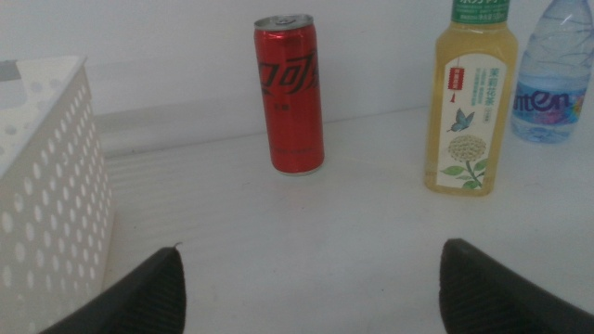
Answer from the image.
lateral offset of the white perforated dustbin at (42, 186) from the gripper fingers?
13.9 centimetres to the left, approximately.
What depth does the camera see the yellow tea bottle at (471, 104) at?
Estimated at 32.9 centimetres.
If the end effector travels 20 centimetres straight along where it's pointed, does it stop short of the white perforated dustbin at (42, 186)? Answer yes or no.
No
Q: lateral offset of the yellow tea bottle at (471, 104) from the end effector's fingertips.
Close to 13.2 centimetres to the right.
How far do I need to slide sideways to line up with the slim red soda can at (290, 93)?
About 1.0 centimetres to the left, I think.
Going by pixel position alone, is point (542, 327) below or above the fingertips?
In the photo, point (542, 327) is below the fingertips.
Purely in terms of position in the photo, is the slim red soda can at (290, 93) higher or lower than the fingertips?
The slim red soda can at (290, 93) is higher in the photo.
